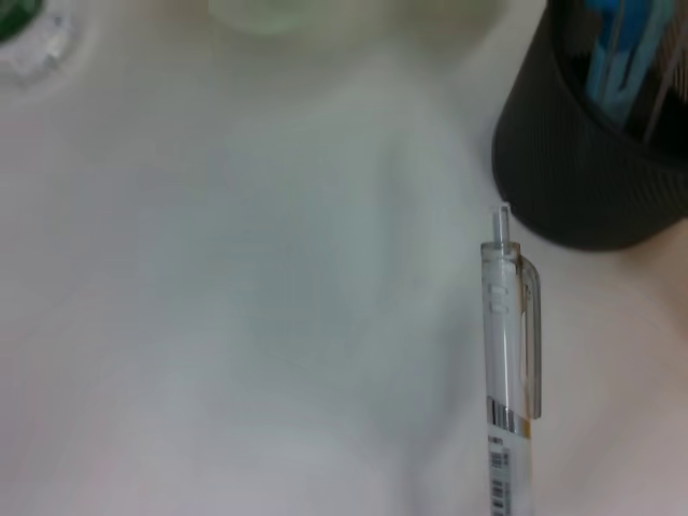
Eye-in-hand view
Find the depth of the pen at pixel (507, 413). The pen at pixel (507, 413) appears at a camera distance of 182 millimeters.
In this picture, how far from the camera is the spot at (398, 162)? By my estimate, the spot at (398, 162) is 274 millimeters from the camera.
What's the depth to the spot at (320, 324)? In camera coordinates, the spot at (320, 324) has a depth of 263 millimeters.
Guess how far the spot at (407, 281) is from the lens. The scene depth at the spot at (407, 281) is 264 millimeters.
